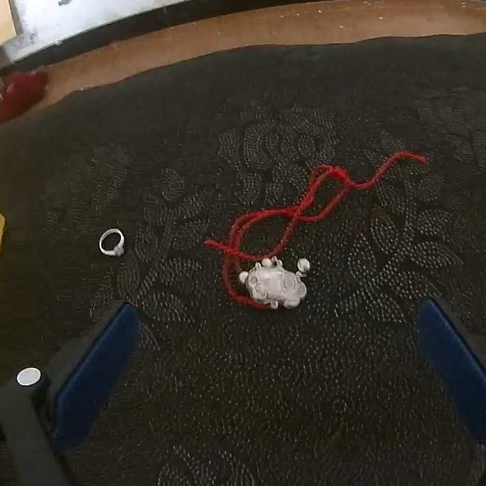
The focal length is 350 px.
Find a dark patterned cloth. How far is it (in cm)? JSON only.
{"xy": [331, 433], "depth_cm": 14.7}
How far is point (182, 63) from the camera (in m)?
0.343
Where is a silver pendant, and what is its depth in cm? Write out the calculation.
Position in the image: (274, 287)
Opposite edges: (271, 309), (275, 256)
Apparent span = sqrt((275 - 271)**2 + (309 - 256)**2) = 53 px
Actual span ~ 3.0 cm
Depth = focal length * actual span / apparent span = 350 * 3.0 / 53 = 19.8 cm
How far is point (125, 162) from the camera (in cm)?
26.6
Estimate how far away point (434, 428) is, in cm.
14.1
